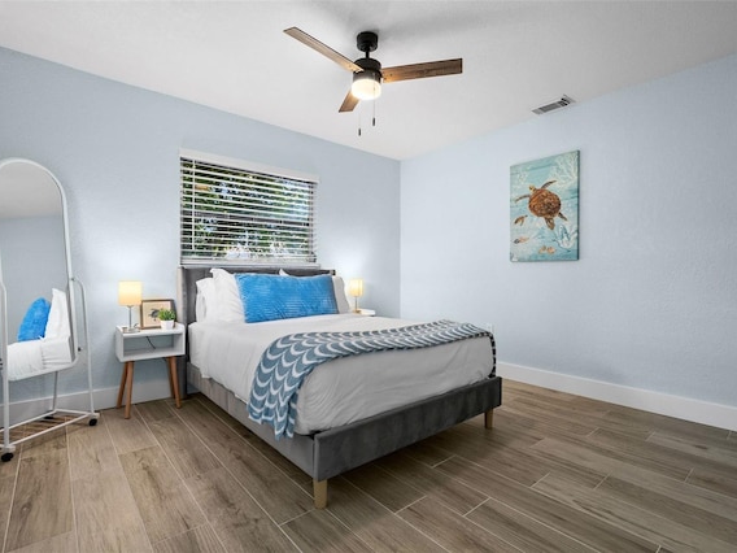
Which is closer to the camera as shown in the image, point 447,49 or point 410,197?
point 447,49

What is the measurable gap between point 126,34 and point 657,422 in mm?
4588

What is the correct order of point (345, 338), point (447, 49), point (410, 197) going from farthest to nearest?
point (410, 197)
point (447, 49)
point (345, 338)

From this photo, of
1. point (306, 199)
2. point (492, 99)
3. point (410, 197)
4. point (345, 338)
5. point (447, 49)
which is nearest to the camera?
point (345, 338)

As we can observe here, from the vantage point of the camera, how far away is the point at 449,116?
150 inches

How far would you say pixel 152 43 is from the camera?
105 inches

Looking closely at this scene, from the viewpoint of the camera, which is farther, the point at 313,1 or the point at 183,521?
the point at 313,1

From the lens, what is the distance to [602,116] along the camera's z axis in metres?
3.39

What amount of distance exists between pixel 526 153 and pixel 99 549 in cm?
426

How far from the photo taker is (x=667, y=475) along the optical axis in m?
2.10

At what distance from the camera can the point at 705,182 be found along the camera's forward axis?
2853 mm

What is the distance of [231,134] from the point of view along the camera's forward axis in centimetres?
380

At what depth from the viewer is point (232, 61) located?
286 centimetres

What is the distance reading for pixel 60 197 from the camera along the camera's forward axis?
284 cm

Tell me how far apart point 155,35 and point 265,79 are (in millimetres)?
793

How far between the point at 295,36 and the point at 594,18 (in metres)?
1.80

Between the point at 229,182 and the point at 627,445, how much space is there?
3.87 meters

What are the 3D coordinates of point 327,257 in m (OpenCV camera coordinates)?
(-0.47, -0.22, 4.55)

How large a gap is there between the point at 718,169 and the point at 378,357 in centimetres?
287

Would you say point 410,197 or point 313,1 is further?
point 410,197

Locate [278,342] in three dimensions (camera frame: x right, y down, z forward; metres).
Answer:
(-0.49, 0.35, 2.11)

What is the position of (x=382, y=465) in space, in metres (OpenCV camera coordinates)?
(0.08, 1.09, 2.25)

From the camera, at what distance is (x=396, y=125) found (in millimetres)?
4036
